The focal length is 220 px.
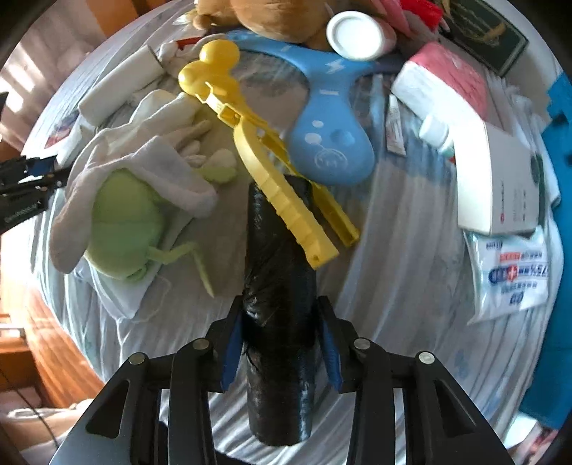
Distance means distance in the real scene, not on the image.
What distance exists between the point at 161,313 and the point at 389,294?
14.0cm

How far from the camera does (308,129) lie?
0.13 meters

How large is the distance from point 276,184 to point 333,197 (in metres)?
0.05

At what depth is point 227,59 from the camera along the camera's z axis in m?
0.12

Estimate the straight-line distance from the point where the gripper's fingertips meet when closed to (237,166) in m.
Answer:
0.09

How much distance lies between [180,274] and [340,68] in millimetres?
212

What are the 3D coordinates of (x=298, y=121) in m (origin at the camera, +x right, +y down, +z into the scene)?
(0.011, -0.082, 0.132)

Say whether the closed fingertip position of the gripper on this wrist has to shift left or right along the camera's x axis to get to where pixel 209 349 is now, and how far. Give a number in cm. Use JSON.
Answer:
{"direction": "left", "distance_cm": 2.7}

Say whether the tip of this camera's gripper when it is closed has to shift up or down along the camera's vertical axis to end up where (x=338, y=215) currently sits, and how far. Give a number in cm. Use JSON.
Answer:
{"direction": "up", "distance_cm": 5.2}

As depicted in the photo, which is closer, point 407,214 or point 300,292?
point 300,292

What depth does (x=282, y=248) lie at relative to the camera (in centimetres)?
9.8

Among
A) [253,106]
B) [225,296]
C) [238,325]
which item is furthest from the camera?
[253,106]

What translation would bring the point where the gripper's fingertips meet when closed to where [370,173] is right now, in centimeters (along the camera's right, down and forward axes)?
(5.6, -8.1, 0.0)

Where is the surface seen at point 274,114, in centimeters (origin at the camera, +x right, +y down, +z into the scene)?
(-0.6, -9.5, 14.3)

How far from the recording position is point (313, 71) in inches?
5.87

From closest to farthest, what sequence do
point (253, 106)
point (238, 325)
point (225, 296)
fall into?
point (238, 325) < point (225, 296) < point (253, 106)

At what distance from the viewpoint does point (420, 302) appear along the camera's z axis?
0.11 metres

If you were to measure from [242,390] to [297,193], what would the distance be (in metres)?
0.12

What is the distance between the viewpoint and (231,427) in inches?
3.96

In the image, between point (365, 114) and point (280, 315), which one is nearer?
point (280, 315)

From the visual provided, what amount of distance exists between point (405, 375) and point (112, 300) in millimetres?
166

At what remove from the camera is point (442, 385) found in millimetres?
47

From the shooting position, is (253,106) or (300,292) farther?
(253,106)

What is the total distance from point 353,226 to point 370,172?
0.119ft

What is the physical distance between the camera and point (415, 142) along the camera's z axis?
0.438 feet

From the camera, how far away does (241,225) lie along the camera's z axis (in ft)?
0.41

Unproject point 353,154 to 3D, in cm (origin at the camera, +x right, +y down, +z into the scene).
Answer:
(4.3, -5.3, 12.0)
